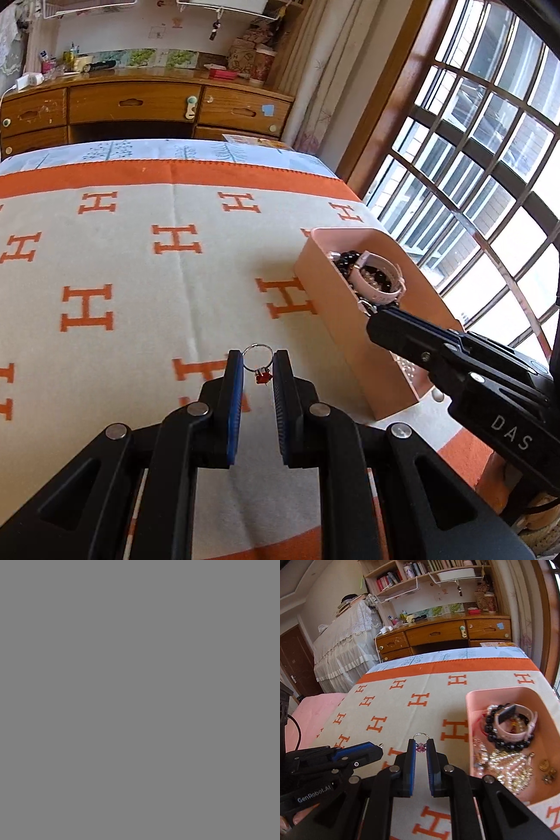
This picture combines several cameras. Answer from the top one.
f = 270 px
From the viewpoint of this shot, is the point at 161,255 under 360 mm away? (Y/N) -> Y.
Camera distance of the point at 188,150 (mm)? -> 392 mm.
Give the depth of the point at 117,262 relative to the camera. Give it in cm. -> Maybe 20.1 cm.
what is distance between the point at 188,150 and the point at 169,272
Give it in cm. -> The distance is about 28.4 cm.
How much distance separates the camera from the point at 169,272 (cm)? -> I'd say 21.5 cm.
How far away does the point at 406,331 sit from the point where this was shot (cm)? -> Its depth is about 11.8 cm.
